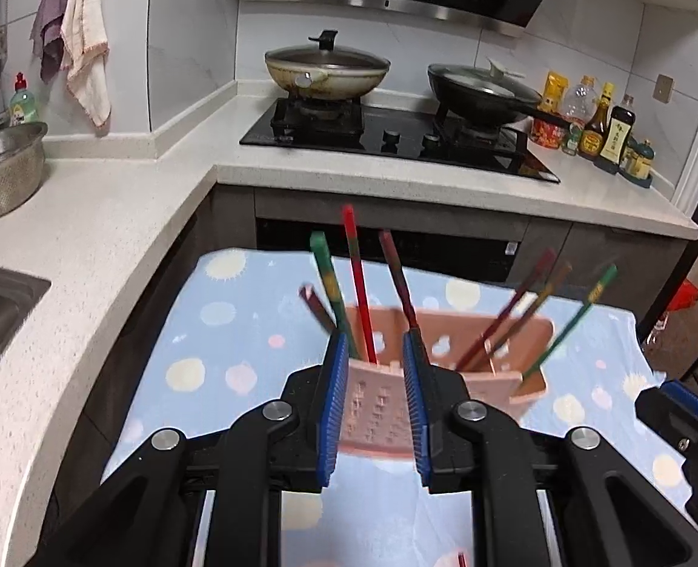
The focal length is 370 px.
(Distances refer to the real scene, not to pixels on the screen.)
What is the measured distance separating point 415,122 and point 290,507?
101.6 centimetres

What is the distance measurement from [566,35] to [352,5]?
0.758m

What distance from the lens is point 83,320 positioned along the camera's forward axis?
1.111 ft

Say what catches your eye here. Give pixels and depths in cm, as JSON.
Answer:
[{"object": "pink utensil basket", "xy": [444, 355], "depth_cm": 32.9}, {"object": "blue spotted cloth", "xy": [229, 334], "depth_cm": 43.1}]

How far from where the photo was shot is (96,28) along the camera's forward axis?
0.450 m

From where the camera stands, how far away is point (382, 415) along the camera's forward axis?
0.955ft

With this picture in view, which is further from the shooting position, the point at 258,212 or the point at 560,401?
the point at 258,212

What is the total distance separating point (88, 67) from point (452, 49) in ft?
3.440

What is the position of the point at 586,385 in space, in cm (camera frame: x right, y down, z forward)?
(31.3, 14.7, 41.4)

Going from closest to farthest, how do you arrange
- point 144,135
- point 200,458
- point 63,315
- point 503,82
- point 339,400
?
1. point 200,458
2. point 339,400
3. point 63,315
4. point 144,135
5. point 503,82

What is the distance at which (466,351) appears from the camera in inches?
12.65

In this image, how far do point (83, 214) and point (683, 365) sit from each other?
2.385 metres

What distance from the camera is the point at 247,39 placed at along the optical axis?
99.1 cm

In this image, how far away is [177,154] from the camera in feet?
2.244

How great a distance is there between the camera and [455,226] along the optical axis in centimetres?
76.2

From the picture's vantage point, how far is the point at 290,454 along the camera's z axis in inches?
2.94

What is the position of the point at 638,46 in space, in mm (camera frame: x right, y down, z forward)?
(1105, -878, 877)

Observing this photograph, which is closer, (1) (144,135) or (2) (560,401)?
(2) (560,401)
